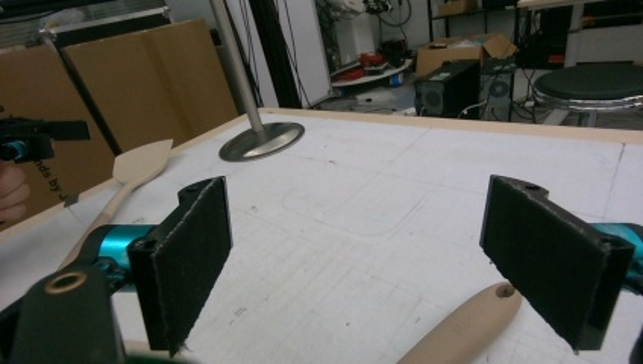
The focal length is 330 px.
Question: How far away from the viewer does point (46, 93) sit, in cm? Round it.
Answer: Around 154 cm

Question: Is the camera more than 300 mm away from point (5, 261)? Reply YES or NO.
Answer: YES

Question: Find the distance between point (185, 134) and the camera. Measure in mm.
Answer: Around 2031 mm

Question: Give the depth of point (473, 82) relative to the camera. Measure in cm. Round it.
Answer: Around 175 cm

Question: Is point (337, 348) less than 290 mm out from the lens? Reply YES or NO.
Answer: YES

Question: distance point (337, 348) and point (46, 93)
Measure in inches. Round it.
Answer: Around 76 in

